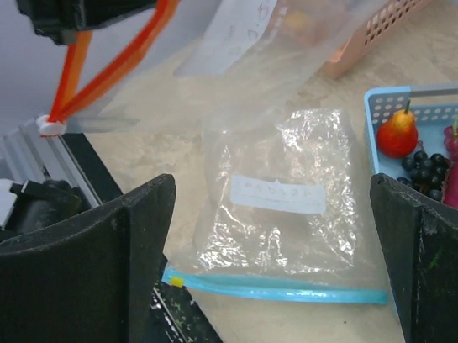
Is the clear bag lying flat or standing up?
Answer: The clear bag is lying flat.
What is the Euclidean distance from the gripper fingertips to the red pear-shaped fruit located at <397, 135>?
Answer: The straight-line distance between the gripper tips and the red pear-shaped fruit located at <397, 135> is 341 mm.
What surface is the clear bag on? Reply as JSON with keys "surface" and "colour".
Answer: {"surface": "tabletop", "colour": "beige"}
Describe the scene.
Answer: A clear plastic bag with a white label and a blue strip along its edge lies on a beige tabletop between two dark gripper fingers. To the right is a light blue basket holding fruit, including a red and yellow pear-shaped one and a dark bunch that looks like grapes. Another sheet of clear plastic with an orange strip is near the top, next to some dark equipment on the left.
